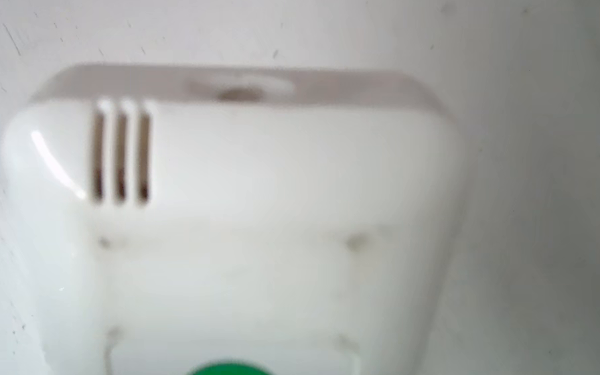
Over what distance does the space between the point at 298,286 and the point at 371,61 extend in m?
0.16

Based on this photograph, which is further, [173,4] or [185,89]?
[173,4]

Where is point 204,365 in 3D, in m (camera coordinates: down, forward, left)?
(0.022, 0.060, 0.013)

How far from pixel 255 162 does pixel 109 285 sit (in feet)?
0.08

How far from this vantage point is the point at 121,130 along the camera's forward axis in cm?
4.7

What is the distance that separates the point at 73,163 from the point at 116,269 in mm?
13

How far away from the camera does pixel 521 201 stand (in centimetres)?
19.4

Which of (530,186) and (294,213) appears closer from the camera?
(294,213)

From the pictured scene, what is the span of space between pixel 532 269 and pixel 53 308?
0.597 feet

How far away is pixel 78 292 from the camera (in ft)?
0.18

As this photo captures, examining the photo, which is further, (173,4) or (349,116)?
(173,4)

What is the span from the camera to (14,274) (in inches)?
7.84

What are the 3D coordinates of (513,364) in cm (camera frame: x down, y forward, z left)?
(6.1, 19.2, -7.8)

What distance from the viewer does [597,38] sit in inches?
7.70

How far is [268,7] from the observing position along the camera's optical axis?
7.91 inches

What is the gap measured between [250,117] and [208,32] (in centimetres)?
16.9

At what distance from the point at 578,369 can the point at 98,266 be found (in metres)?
0.19

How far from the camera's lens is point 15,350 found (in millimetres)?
198

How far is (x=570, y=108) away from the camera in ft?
0.64

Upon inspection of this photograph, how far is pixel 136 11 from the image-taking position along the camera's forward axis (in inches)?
7.99

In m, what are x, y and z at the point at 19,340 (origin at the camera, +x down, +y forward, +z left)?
(0.066, 0.198, 0.130)
